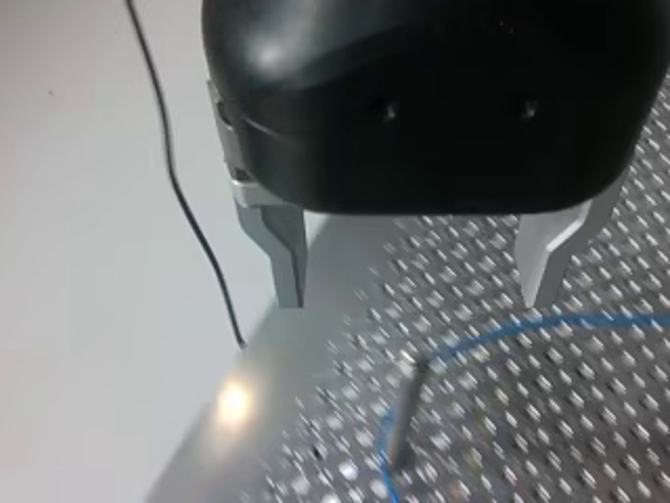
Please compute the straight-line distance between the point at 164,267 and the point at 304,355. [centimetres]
They're about 11.5cm apart.

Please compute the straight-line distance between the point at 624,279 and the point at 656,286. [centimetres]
They're about 2.0cm apart.

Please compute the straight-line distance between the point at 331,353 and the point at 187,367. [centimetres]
They're about 9.0cm apart.

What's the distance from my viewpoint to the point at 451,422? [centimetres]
37.3cm from the camera.

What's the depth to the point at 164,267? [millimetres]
The camera is 432mm from the point at 164,267.

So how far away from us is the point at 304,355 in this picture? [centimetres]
39.5cm.

